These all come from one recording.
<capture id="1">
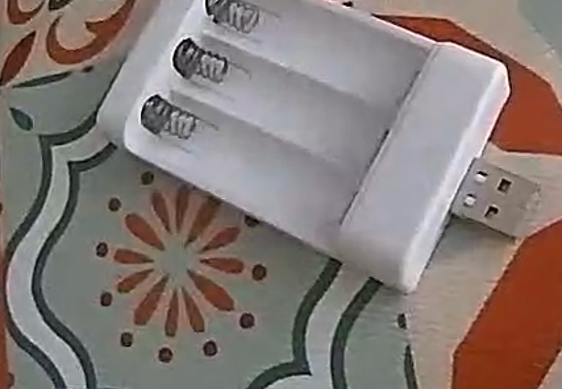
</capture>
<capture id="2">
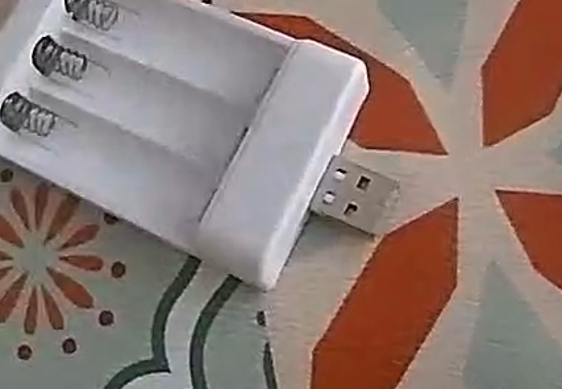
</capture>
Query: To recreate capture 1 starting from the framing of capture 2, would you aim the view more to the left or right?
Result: Left.
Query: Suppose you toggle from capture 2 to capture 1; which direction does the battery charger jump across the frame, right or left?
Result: Right.
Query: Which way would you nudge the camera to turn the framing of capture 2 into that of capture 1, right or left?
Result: Left.
